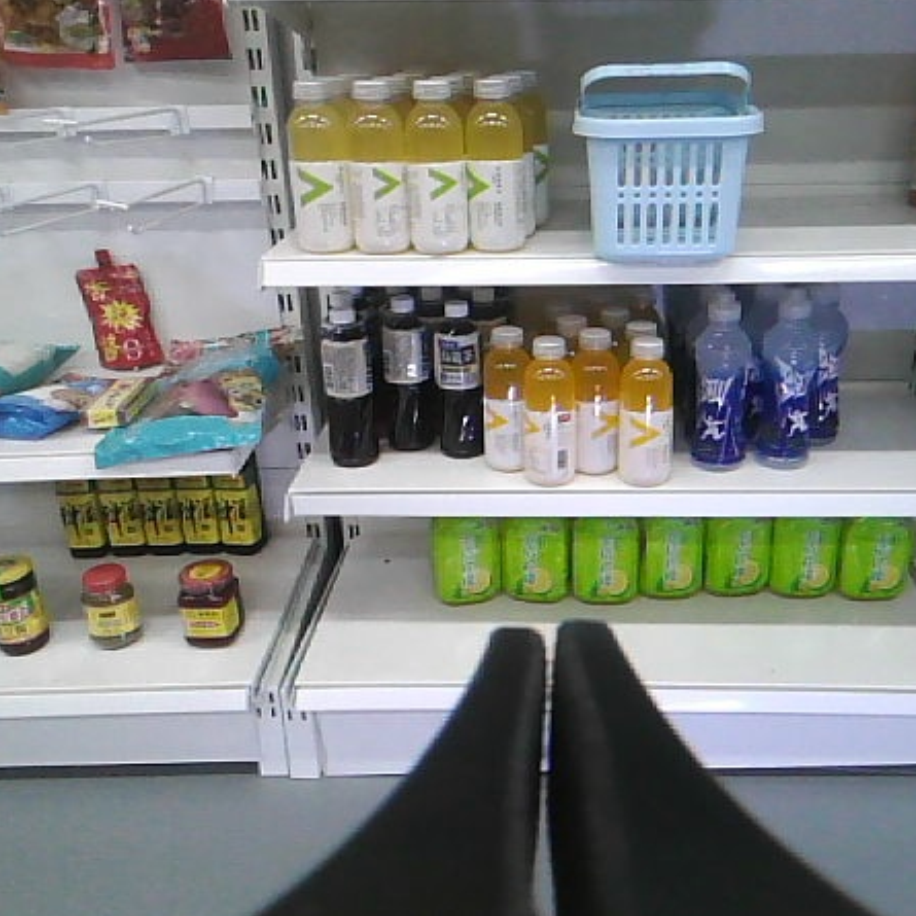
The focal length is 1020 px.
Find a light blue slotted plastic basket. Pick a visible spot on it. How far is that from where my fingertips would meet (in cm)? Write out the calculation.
Where the fingertips would meet: pixel (551, 695), depth ≈ 12.0 cm
Light blue slotted plastic basket: pixel (667, 163), depth ≈ 106.9 cm
Forward = object depth − fingertip depth = 106.9 − 12.0 = 94.9 cm
Right of the fingertips ≈ 12.5 cm
Down from the fingertips ≈ -32.2 cm
Straight-line distance = √(forward² + right² + down²) = √(94.9² + 12.5² + (-32.2)²) = 101.0 cm
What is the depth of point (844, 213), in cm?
134.9
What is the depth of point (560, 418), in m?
1.244
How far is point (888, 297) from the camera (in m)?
1.533
